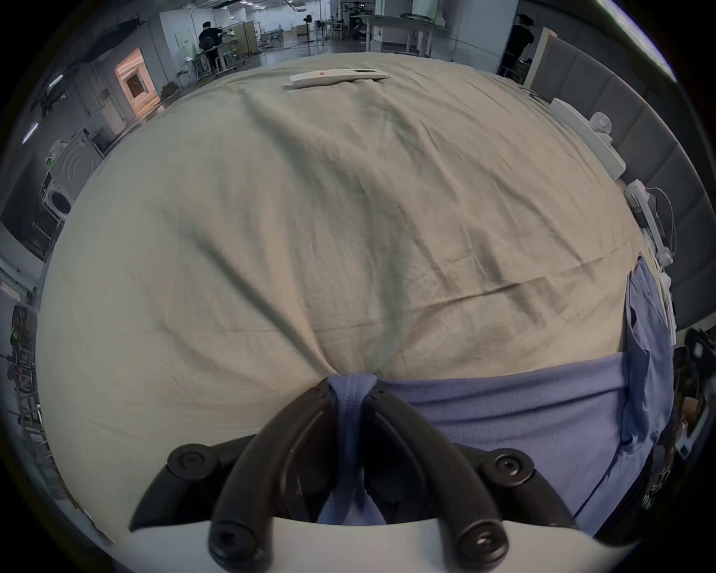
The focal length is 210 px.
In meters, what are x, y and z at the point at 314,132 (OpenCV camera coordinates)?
(-0.038, -0.136, 0.150)

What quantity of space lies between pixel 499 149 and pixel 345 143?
0.161 metres

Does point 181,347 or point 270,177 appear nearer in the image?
point 181,347

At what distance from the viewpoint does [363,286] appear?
10.6cm

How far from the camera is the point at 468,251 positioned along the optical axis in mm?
110

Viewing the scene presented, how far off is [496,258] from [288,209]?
0.422 feet

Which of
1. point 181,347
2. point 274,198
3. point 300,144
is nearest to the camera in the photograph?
point 181,347

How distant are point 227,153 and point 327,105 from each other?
0.119 m

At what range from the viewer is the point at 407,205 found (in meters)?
0.119

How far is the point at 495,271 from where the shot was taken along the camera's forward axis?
108 mm

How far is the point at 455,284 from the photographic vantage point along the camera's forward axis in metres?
0.107

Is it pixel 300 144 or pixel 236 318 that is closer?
pixel 236 318

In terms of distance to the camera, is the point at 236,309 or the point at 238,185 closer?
the point at 236,309

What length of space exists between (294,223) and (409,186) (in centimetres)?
7.7

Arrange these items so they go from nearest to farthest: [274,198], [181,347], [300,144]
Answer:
[181,347], [274,198], [300,144]

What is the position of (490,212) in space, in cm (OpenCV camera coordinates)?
(9.0, -5.1, 12.1)

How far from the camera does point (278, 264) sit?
106 millimetres

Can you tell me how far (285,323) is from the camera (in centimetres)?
10.1

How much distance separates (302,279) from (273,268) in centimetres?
1.7

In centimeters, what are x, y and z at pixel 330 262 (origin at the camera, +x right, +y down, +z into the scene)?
(-1.4, -1.3, 10.7)

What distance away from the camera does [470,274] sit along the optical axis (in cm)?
10.9

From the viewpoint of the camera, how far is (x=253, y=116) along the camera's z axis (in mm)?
174

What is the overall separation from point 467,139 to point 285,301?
21.8 centimetres
